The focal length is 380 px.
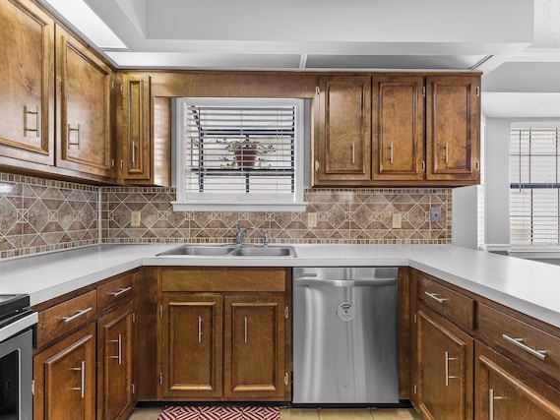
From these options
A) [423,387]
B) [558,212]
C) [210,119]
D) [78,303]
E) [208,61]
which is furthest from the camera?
[558,212]

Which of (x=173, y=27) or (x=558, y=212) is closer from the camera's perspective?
(x=173, y=27)

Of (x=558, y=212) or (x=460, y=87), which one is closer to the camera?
(x=460, y=87)

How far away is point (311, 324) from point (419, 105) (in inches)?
61.8

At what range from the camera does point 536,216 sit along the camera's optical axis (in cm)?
363

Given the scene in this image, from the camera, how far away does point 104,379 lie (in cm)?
178

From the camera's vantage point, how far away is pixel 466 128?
2.51 m

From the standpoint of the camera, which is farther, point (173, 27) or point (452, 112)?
point (452, 112)

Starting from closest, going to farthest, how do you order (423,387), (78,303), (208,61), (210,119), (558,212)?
1. (78,303)
2. (423,387)
3. (208,61)
4. (210,119)
5. (558,212)

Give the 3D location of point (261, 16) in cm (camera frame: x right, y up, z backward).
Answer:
(-10, 107, -211)

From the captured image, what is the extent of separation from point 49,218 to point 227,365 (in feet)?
4.52

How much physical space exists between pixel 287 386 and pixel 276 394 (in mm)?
84

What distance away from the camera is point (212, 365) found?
86.0 inches

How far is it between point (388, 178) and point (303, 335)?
1.15 metres

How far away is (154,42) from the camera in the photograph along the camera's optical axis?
2.13 metres

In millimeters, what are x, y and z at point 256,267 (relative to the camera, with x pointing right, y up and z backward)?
(-134, -325, -2173)

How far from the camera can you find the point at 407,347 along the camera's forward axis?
7.14 feet

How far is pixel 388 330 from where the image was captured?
7.16 feet

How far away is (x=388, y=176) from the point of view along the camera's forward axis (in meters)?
2.53

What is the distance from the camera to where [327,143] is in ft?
8.25

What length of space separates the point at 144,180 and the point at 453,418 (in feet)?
7.14

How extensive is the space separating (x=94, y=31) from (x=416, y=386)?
101 inches

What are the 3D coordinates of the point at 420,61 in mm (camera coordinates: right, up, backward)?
(884, 933, -2388)
